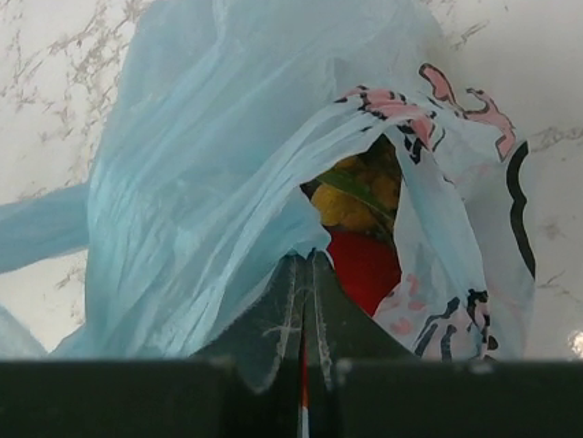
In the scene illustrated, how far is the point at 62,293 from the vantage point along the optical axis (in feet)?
1.468

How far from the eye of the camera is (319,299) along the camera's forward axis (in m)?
0.106

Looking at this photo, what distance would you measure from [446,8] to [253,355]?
12.41 inches

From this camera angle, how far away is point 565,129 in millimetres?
296

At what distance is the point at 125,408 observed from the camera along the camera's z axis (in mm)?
33

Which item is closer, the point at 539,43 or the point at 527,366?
the point at 527,366

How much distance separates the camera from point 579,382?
33 mm

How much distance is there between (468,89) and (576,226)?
0.330 feet

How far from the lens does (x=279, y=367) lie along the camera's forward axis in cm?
7.4

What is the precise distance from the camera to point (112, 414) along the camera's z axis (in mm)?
33

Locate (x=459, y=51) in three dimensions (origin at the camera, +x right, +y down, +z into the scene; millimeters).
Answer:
(106, -106, 327)

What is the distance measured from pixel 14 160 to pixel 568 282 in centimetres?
46.1

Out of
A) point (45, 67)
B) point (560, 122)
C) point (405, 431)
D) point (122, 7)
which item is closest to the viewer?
point (405, 431)

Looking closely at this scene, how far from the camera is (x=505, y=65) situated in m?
0.314

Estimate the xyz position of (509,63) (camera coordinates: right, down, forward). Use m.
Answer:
(0.132, -0.094, 0.313)

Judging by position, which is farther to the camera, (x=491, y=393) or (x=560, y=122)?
(x=560, y=122)

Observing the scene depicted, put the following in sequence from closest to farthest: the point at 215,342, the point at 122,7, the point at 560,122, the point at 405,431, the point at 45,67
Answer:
the point at 405,431
the point at 215,342
the point at 560,122
the point at 122,7
the point at 45,67

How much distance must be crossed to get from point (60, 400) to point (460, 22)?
13.66 inches

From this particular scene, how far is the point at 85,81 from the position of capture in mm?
465

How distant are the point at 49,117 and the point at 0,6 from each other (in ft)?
0.496

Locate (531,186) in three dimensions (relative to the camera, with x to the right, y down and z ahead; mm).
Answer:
(138, -19, 301)

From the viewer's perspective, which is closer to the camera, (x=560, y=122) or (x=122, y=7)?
(x=560, y=122)

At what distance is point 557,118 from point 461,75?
0.062 metres
